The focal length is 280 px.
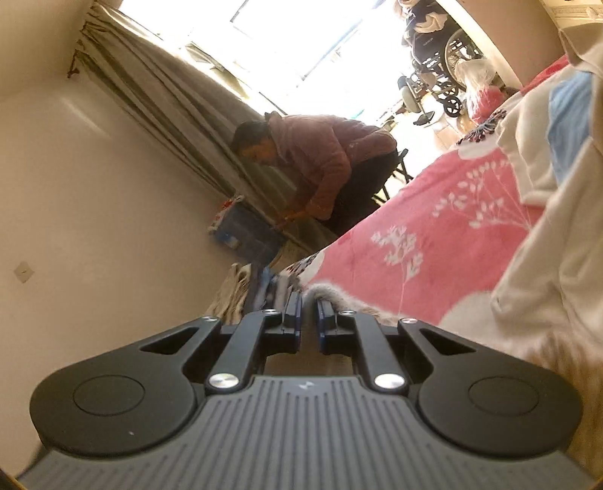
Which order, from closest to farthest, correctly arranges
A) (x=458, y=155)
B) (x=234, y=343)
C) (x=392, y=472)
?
(x=392, y=472) → (x=234, y=343) → (x=458, y=155)

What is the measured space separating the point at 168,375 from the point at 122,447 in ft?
0.071

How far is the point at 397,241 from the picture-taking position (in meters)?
0.434

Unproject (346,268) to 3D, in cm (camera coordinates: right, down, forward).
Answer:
(7.7, 4.0, 51.2)

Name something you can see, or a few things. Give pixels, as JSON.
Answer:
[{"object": "white-and-blue garment", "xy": [558, 124]}, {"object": "sweater", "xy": [547, 283]}]

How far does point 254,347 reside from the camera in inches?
2.80

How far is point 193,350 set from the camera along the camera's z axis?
6.5 cm

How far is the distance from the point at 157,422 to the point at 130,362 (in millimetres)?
22

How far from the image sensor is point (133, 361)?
5.7 centimetres

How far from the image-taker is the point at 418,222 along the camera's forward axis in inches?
16.37

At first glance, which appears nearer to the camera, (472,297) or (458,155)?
(472,297)

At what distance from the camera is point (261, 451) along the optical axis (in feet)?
0.126

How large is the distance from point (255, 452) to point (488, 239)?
324 millimetres

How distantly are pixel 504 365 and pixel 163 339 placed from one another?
9.4cm

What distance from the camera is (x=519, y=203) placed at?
0.251 meters

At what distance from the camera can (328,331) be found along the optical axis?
0.298 ft

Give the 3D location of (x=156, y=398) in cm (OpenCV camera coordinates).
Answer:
(-3.1, 3.2, 4.6)

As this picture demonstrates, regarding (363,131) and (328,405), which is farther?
(363,131)
